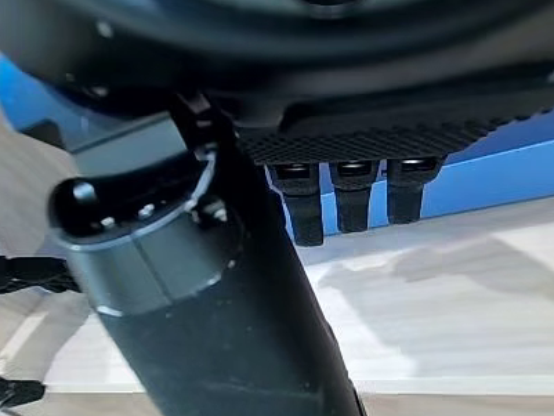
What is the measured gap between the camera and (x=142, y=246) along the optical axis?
63mm

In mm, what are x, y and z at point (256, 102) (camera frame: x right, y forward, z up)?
(-3, 61, 14)

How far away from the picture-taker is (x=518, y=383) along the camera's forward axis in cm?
14.5

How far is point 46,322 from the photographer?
1.406 ft

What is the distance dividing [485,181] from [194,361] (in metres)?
0.189

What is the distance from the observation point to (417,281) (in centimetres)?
20.2

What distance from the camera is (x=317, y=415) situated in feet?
0.265

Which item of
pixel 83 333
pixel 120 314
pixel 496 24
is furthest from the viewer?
pixel 83 333

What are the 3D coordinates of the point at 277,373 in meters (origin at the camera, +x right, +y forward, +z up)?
(0.000, 0.075, -0.031)

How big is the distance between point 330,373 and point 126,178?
0.180ft

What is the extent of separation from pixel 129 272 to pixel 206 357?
20mm

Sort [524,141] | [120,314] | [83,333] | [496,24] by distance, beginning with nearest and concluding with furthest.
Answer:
[496,24] < [120,314] < [524,141] < [83,333]

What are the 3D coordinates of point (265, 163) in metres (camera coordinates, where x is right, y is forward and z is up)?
(-0.002, 0.088, 0.009)

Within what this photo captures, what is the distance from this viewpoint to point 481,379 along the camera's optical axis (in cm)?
15.4

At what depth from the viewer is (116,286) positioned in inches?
2.59

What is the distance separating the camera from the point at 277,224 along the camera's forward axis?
78 mm

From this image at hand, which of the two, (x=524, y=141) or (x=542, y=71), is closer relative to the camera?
(x=542, y=71)

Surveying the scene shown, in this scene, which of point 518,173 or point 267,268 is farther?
point 518,173

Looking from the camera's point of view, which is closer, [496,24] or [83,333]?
[496,24]

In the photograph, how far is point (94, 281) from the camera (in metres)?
0.066

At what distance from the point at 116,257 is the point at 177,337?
1.7 cm

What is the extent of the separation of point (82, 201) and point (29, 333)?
443 millimetres
